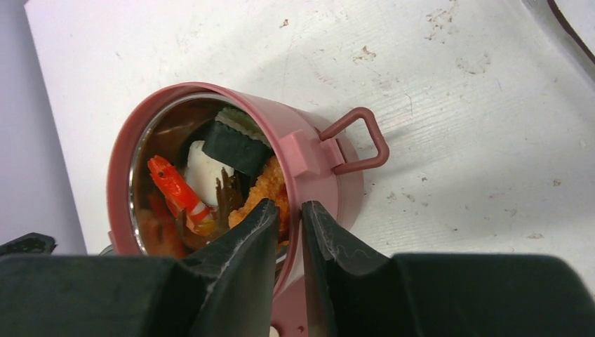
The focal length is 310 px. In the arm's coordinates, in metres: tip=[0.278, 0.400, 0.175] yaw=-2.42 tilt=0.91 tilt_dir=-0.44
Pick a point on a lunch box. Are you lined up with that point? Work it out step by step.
Lunch box: pixel (323, 186)
Going straight down, the gripper lands at: (289, 205)
Gap right in the picture ≈ 0.004 m
Gap up in the picture ≈ 0.006 m
Picture right, in the arm's axes = (cos(yaw), sin(yaw)) = (cos(-2.42), sin(-2.42)) = (-0.751, -0.661)
Picture up, in the arm's axes = (-sin(yaw), cos(yaw)) = (0.661, -0.751)
Move = gap right · picture right + gap up · picture up = 0.004 · (-0.751, -0.661) + 0.006 · (0.661, -0.751) = (0.001, -0.007) m
New position = tip + move = (0.278, 0.400) + (0.001, -0.007) = (0.279, 0.393) m
Length of the move = √(0.001² + (-0.007)²) = 0.007 m
Lined up (within 0.02 m)? 0.007 < 0.02, so yes
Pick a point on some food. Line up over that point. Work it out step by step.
Food: pixel (170, 182)
Going straight down, the gripper lands at: (289, 205)
Gap right in the picture ≈ -0.092 m
Gap up in the picture ≈ 0.005 m
Picture right, in the arm's axes = (cos(yaw), sin(yaw)) = (cos(-2.42), sin(-2.42)) = (-0.751, -0.661)
Picture up, in the arm's axes = (-sin(yaw), cos(yaw)) = (0.661, -0.751)
Move = gap right · picture right + gap up · picture up = -0.092 · (-0.751, -0.661) + 0.005 · (0.661, -0.751) = (0.072, 0.057) m
New position = tip + move = (0.278, 0.400) + (0.072, 0.057) = (0.350, 0.457) m
Length of the move = √(0.072² + 0.057²) = 0.092 m
Lined up before moving (within 0.02 m)? 0.092 ≥ 0.02, so no
